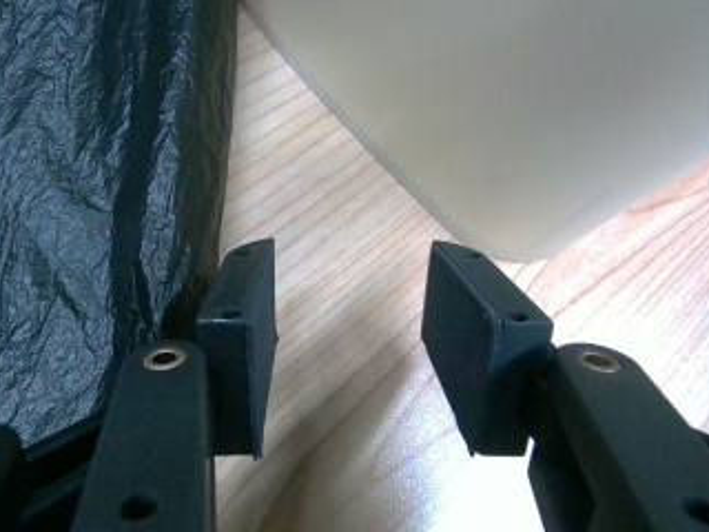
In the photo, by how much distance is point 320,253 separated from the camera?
0.12 metres

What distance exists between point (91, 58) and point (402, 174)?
0.295ft

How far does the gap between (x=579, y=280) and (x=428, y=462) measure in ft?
0.22

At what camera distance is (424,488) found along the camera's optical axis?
0.11 meters

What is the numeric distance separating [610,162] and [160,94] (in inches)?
3.99

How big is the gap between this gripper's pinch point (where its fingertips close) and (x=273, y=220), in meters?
0.03

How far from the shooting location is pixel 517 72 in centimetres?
9.6

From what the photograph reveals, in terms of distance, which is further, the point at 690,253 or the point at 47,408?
the point at 690,253

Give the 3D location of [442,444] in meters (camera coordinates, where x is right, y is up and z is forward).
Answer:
(0.019, -0.040, 0.111)

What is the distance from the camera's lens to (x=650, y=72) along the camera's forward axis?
0.08 metres

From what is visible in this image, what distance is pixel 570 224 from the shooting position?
0.12 metres

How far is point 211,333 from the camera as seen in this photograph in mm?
70

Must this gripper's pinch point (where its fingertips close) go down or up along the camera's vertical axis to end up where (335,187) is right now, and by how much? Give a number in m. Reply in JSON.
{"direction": "up", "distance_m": 0.028}

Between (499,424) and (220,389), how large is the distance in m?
0.04

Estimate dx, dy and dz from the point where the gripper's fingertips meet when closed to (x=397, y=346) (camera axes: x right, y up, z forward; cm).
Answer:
(1.1, -1.3, 0.5)

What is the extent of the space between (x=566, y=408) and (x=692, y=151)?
5.8cm

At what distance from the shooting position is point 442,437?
11.1 centimetres

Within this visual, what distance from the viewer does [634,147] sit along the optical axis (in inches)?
3.66

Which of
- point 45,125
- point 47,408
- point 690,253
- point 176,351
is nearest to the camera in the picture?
point 176,351

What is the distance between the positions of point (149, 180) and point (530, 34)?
8.4 centimetres

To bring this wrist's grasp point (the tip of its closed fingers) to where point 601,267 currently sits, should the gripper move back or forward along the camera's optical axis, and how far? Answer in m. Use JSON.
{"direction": "forward", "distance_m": 0.028}

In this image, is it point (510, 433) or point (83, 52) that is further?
point (83, 52)

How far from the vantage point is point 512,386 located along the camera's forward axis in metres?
0.08

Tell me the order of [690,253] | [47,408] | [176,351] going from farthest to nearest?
[690,253] > [47,408] > [176,351]

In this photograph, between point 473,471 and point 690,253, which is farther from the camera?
point 690,253

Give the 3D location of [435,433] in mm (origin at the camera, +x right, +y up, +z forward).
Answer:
(18, -38, 111)

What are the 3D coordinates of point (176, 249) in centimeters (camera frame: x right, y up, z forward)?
(-3.9, 0.4, 10.2)
